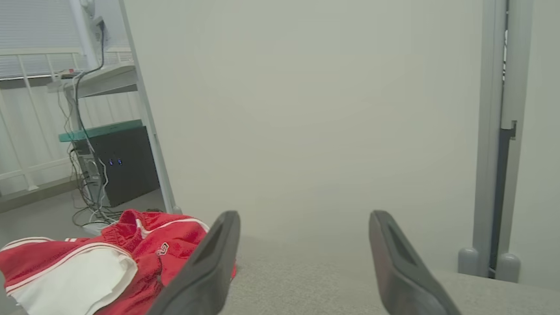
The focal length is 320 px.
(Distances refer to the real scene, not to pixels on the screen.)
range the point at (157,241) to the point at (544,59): 66.0 centimetres.
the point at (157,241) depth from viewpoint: 46.4 centimetres.
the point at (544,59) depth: 49.4 centimetres.
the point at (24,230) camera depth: 213.2 centimetres.
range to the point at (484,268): 61.5 centimetres.
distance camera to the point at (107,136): 202.7 centimetres.
